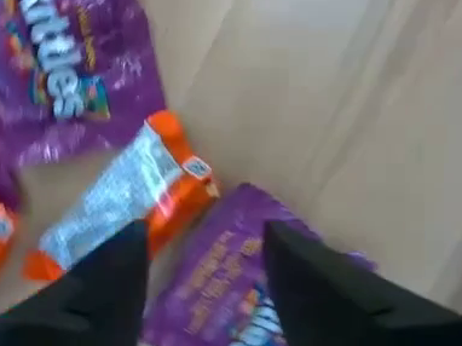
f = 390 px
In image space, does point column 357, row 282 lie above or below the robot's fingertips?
below

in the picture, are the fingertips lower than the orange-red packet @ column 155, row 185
yes

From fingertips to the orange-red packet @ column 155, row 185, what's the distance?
1.6 in

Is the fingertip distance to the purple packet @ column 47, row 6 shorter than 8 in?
yes

